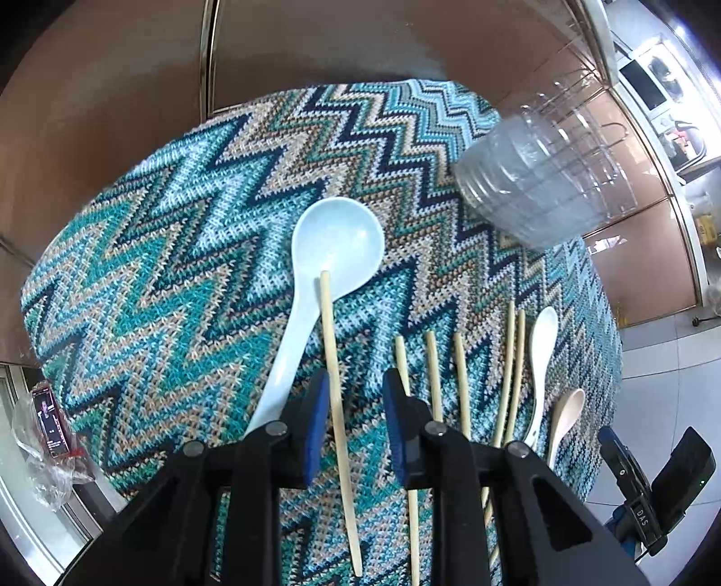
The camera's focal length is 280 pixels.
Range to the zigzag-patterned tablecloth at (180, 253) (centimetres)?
It's roughly 12.3 cm from the lens.

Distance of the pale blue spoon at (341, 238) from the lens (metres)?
Estimated at 0.144 m.

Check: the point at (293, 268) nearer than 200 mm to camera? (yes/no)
yes

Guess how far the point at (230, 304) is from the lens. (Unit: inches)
I'd estimate 5.1 in.

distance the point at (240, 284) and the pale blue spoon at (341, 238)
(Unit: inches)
About 2.3 in.

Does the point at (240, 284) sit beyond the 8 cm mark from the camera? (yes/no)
yes

